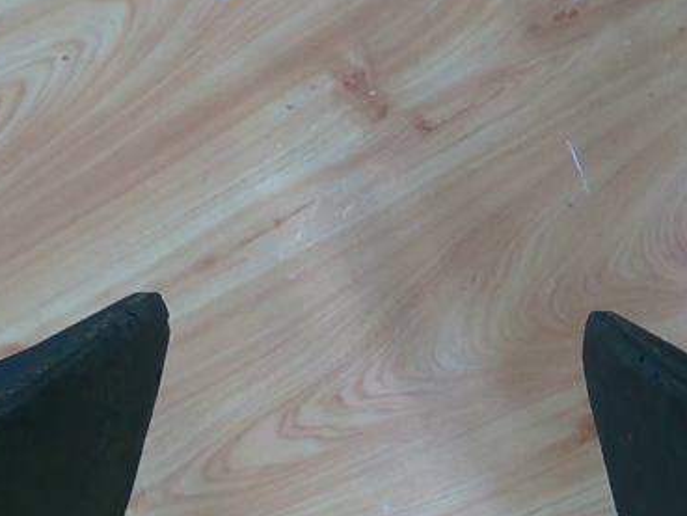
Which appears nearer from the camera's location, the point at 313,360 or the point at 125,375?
the point at 125,375

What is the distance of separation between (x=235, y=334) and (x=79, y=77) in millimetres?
145

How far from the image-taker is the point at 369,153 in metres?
0.312

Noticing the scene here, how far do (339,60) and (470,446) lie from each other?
17.3 cm

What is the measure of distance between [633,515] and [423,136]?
0.690ft

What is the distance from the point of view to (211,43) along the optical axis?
0.331m

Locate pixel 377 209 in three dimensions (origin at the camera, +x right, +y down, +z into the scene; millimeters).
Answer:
(15, -21, 312)

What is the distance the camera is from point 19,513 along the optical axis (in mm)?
94

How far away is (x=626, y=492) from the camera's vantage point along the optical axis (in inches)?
4.80

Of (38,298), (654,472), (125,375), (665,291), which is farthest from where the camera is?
(38,298)

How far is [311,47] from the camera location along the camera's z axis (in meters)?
0.318

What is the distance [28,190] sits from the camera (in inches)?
14.09

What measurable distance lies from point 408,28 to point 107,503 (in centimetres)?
23.9

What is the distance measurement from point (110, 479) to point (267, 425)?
20.5cm

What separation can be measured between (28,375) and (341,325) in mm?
220

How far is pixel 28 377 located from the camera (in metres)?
0.101

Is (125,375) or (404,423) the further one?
(404,423)

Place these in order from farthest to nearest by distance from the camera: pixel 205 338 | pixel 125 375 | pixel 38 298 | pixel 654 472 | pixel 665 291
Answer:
pixel 38 298
pixel 205 338
pixel 665 291
pixel 125 375
pixel 654 472

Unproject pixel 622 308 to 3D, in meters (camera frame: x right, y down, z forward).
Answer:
(0.111, 0.020, 0.286)

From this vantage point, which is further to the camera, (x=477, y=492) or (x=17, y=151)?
(x=17, y=151)

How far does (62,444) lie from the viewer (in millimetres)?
106

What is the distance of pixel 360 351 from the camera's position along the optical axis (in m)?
0.315

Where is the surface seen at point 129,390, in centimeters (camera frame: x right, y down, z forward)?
(-3.8, 2.3, 13.1)
